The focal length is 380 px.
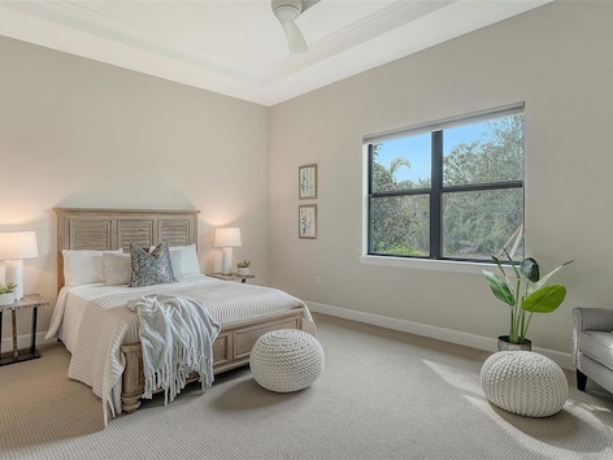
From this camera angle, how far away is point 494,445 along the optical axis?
2.15 meters

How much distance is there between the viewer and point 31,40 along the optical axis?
148 inches

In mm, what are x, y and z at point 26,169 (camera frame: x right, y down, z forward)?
(-2844, -613, 3789)

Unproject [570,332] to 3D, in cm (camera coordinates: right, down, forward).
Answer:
(223, 86, 324)

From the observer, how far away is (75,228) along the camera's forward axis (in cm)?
404

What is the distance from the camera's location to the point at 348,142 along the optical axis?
4.91m

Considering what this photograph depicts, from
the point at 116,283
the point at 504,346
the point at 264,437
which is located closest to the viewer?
the point at 264,437

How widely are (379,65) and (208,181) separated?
2696 millimetres

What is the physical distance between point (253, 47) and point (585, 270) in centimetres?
395

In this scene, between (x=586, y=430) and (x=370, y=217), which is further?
(x=370, y=217)

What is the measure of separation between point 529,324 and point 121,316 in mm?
3420

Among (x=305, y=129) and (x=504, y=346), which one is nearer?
(x=504, y=346)

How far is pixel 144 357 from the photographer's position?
247 cm

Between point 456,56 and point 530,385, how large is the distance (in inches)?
123

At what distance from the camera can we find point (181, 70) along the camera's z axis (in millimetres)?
4555

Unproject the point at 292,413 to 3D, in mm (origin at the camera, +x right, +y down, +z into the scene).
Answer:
(-91, 1199, 2468)

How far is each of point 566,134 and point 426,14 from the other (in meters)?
1.60

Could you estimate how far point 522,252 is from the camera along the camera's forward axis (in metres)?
3.54

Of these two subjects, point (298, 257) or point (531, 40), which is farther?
point (298, 257)

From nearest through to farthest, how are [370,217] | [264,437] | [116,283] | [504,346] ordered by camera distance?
1. [264,437]
2. [504,346]
3. [116,283]
4. [370,217]

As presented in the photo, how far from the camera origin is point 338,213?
504 cm

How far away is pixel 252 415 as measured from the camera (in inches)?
96.7

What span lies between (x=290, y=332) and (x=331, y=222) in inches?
94.4
